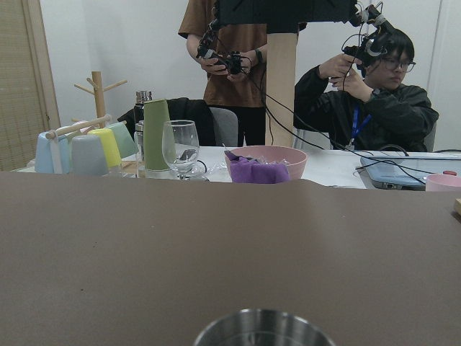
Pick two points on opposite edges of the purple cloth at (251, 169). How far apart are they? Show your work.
Physical size ≈ 12.3 cm
Endpoints: (230, 168), (287, 171)
Apparent size = √((287 − 230)² + (171 − 168)²) = 57 px
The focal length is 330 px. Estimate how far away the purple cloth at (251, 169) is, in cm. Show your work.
Distance = focal length × physical size / apparent size = 330 × 12.3 / 57 = 71.2 cm
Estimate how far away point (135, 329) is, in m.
0.271
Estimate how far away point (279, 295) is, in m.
0.307
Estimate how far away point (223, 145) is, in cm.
143.5
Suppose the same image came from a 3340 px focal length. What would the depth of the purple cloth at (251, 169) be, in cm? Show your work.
Distance = focal length × physical size / apparent size = 3340 × 12.3 / 57 = 720.7 cm
